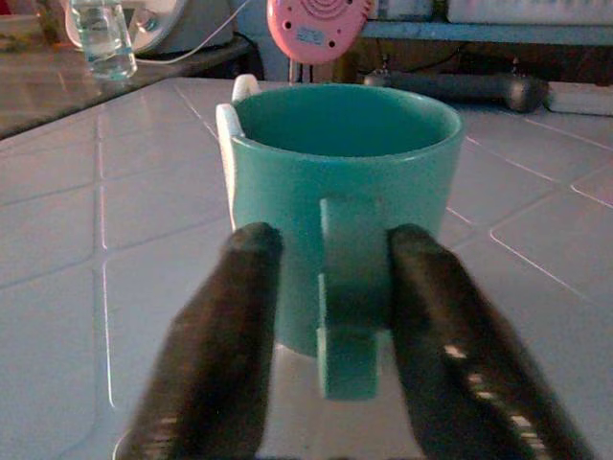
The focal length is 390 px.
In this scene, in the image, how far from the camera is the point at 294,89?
17.3cm

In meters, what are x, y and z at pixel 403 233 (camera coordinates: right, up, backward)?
(0.023, -0.002, -0.091)

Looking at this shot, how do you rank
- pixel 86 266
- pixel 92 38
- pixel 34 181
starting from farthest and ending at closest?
pixel 92 38, pixel 34 181, pixel 86 266

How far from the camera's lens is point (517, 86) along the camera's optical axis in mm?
413

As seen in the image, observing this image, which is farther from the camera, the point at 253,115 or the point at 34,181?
the point at 34,181

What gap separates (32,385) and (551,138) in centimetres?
42.4

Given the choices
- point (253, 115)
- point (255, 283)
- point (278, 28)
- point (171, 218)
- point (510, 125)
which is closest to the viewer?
point (255, 283)

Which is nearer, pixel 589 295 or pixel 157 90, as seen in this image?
pixel 589 295

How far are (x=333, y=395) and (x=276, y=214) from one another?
52 mm

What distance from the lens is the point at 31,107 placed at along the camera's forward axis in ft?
1.569

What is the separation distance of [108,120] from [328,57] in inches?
10.81

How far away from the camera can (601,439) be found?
12.6cm

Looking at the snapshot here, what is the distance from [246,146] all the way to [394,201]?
0.145 feet

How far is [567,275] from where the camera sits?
19.7 centimetres

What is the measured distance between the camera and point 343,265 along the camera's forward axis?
8.2 cm

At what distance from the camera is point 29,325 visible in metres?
0.170

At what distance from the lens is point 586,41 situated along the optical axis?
44.9 cm

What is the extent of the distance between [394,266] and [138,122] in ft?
1.372

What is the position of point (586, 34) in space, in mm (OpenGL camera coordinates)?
(324, 217, -446)

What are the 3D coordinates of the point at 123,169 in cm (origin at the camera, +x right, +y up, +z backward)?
(-14.7, 4.4, -31.4)

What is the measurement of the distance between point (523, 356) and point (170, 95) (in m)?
0.552

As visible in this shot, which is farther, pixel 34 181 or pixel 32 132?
pixel 32 132

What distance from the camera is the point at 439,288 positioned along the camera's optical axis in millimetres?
69
